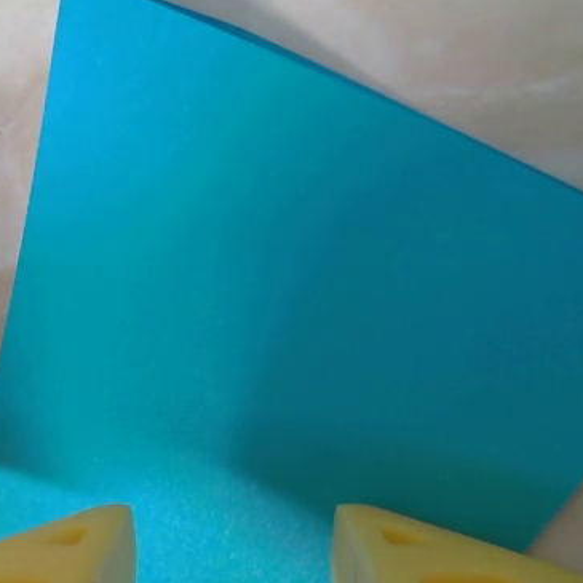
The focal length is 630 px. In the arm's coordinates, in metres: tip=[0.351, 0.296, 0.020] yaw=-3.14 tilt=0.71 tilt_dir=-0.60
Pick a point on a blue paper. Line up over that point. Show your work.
Blue paper: at (360, 291)
Where the gripper would land: (266, 515)
Error right in the image ~ 0.017 m
Error up in the image ~ 0.036 m
Image right, in the arm's axes = (cos(yaw), sin(yaw)) = (cos(-3.14), sin(-3.14)) = (-1.000, -0.002)
Image up, in the arm's axes = (-sin(yaw), cos(yaw)) = (0.002, -1.000)
Move = error right * image right + error up * image up = 0.017 * (-1.000, -0.002) + 0.036 * (0.002, -1.000) = (-0.017, -0.036) m
Target = tip + move = (0.351, 0.296) + (-0.017, -0.036) = (0.334, 0.260) m
Length of the move = sqrt((-0.017)**2 + (-0.036)**2) = 0.040 m
Already lined up (within 0.02 m)? 0.040 >= 0.02, so no
